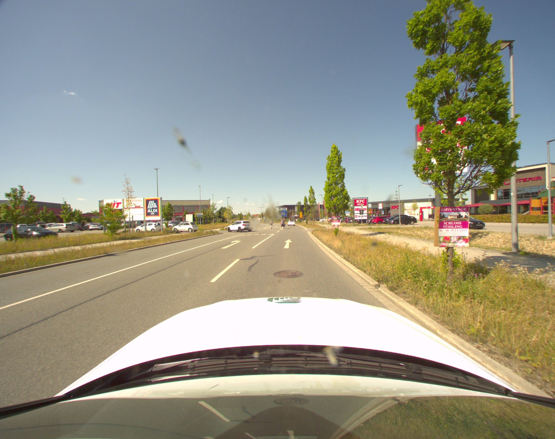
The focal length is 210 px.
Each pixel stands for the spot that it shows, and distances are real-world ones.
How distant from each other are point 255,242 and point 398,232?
39.8 ft

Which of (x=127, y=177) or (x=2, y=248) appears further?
(x=127, y=177)

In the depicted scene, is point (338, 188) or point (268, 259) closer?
point (268, 259)

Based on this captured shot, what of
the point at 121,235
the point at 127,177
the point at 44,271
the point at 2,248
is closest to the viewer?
the point at 44,271

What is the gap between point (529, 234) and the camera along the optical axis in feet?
47.4

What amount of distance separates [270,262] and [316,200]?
29.7 m

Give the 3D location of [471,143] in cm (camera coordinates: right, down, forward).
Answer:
(361, -141, 395)

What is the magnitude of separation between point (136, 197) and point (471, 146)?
87.1 feet

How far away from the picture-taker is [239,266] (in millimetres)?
6801

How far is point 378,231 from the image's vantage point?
19.6m

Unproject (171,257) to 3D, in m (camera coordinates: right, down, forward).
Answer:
(-4.75, 1.66, 8.95)

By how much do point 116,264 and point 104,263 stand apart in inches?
27.8

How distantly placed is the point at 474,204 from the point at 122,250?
2060 inches

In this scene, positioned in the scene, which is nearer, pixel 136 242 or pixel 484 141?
pixel 484 141

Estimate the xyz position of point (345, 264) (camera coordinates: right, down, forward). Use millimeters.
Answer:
(2046, 1473, 6673)

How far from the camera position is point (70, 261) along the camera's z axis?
28.8 ft

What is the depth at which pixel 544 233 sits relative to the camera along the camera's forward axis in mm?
14612

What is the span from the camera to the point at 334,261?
723 centimetres

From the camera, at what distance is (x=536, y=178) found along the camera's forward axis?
122 feet

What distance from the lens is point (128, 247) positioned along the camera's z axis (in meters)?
12.4

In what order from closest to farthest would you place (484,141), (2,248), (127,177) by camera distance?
(484,141) → (2,248) → (127,177)

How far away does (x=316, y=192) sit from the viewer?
35.6 meters

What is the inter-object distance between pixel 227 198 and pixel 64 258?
41.2m
